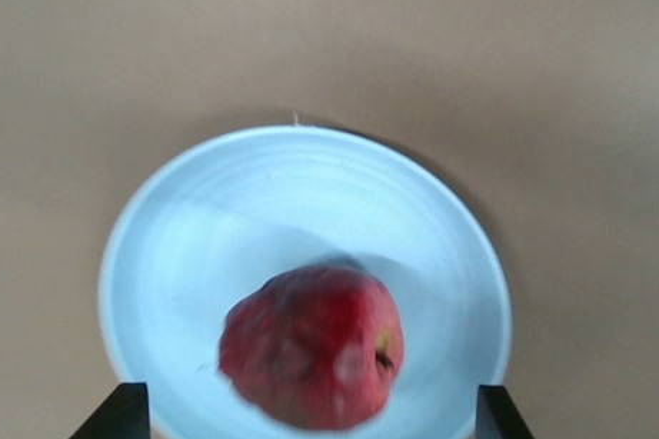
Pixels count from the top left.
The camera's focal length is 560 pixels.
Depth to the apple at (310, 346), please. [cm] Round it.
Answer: Around 22 cm
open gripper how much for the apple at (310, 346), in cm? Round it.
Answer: Around 8 cm
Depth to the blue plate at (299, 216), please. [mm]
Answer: Around 276 mm
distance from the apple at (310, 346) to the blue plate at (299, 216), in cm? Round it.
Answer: Around 8 cm
